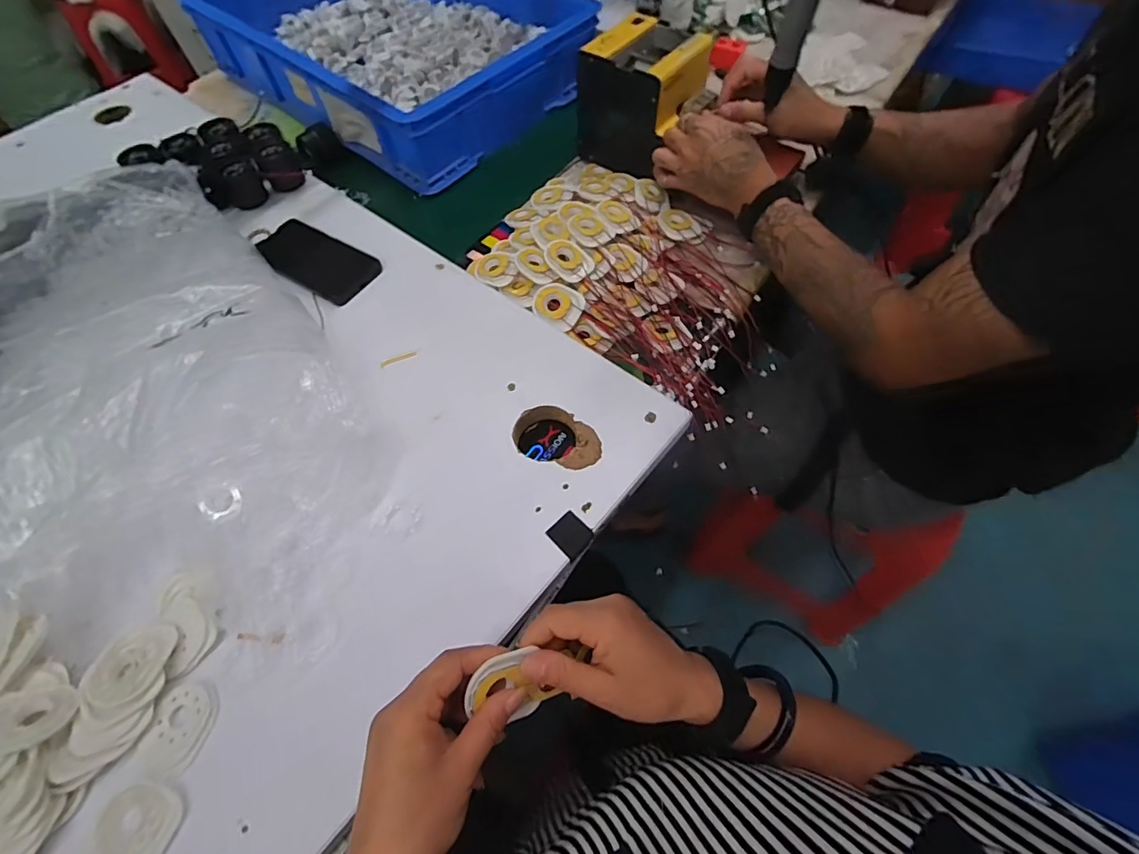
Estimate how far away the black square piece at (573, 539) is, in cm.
43.4
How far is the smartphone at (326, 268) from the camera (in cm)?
60.9
